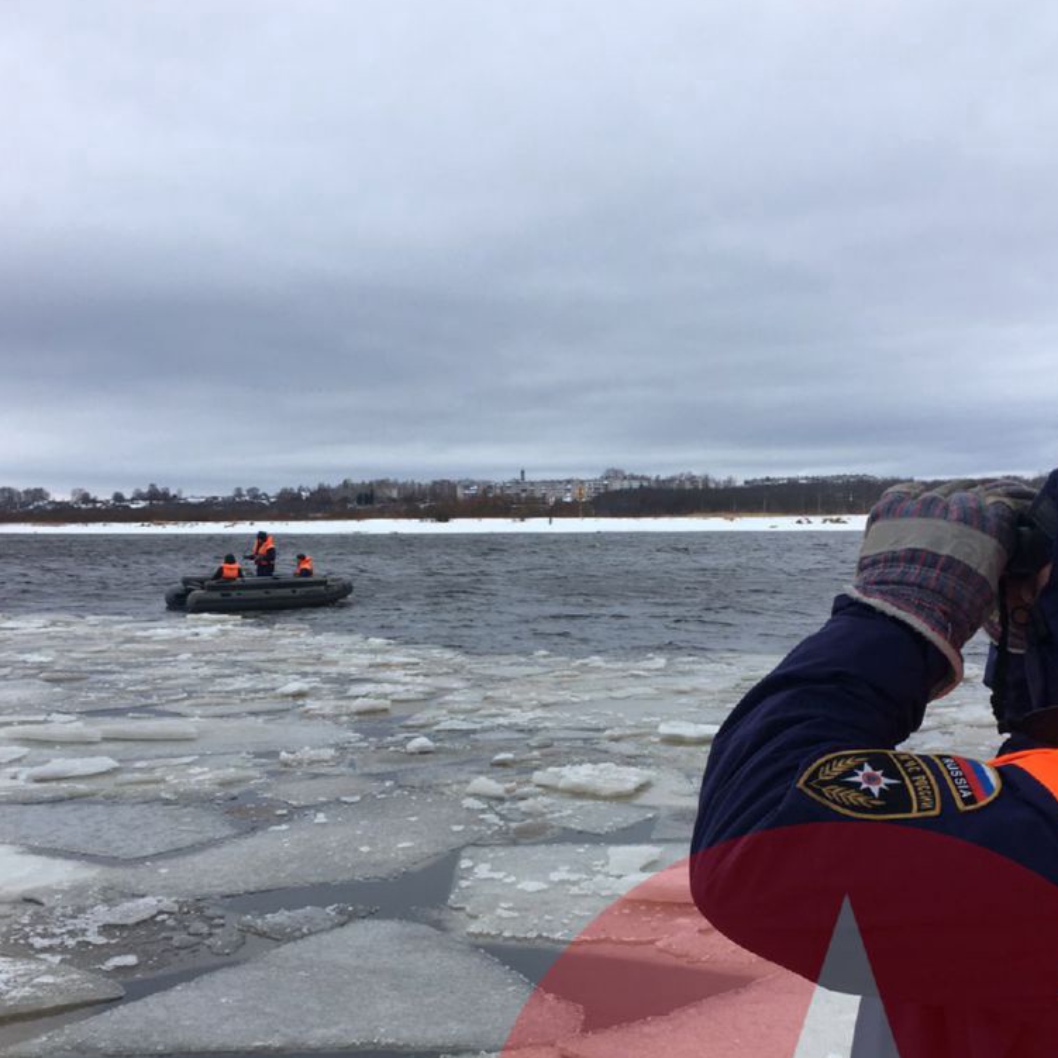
In the real world, the longest dimension of the emercom patch located at 898,783 is about 12.2 centimeters.
The true width of the knitted patterned glove located at 940,559 is 9.7 centimeters.
From the knitted patterned glove located at 940,559 to the emercom patch located at 898,783 it is 18.8 centimeters.
